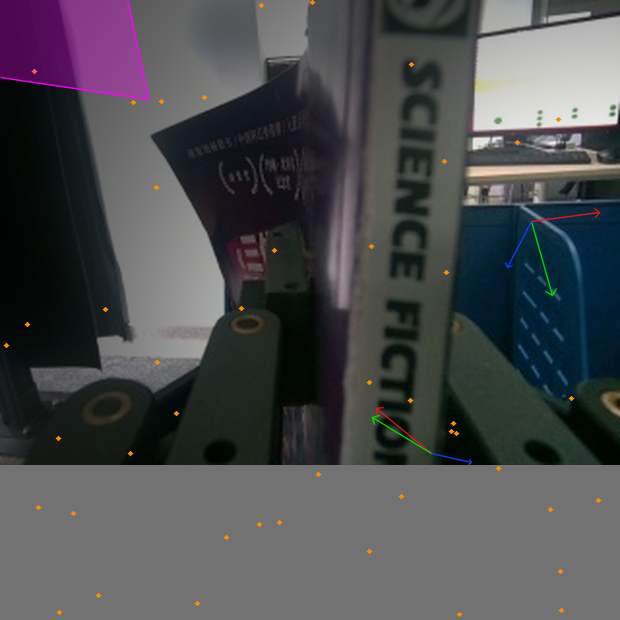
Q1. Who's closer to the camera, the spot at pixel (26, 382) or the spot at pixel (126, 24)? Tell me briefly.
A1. Going with the spot at pixel (26, 382).

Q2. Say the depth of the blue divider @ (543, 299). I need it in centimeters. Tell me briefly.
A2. The camera is 23 cm from the blue divider @ (543, 299).

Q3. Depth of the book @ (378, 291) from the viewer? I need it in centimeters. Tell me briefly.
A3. The camera is 5 cm from the book @ (378, 291).

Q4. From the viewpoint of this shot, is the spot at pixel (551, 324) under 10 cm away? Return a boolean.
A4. false

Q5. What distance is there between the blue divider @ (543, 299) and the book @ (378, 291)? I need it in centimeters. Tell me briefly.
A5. Best guess: 22 cm.

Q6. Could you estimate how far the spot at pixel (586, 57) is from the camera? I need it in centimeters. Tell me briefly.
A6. Roughly 146 cm from the viewpoint.

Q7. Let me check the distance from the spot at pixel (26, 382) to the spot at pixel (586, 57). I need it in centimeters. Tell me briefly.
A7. ~218 cm

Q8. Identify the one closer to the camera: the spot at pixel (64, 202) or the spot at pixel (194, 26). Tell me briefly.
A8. The spot at pixel (64, 202) is nearer the lens.

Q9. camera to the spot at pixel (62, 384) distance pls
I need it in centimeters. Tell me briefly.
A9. 153 cm.

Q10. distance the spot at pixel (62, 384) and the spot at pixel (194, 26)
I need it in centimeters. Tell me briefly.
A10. approx 147 cm

